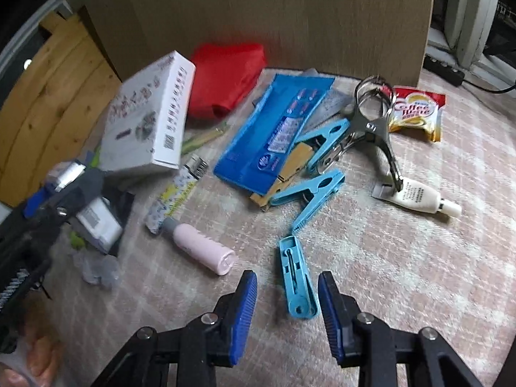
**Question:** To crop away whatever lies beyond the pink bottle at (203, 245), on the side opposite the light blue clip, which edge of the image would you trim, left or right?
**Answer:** left

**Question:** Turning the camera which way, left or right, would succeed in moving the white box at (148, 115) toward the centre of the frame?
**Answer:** left

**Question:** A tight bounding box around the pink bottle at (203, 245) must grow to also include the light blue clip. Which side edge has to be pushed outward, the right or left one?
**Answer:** right

